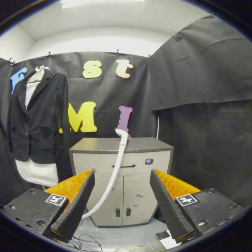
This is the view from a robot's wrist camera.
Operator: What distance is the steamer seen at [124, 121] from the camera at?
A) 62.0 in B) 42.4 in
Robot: B)
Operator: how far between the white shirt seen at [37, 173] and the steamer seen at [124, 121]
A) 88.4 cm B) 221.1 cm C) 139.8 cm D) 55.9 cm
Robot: A)
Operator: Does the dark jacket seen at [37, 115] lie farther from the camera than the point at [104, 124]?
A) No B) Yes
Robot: A)
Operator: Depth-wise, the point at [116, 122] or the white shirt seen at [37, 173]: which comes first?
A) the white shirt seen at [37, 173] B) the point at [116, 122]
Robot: A)
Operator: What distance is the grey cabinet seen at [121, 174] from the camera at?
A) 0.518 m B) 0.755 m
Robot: A)
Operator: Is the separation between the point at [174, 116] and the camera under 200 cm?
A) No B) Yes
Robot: B)
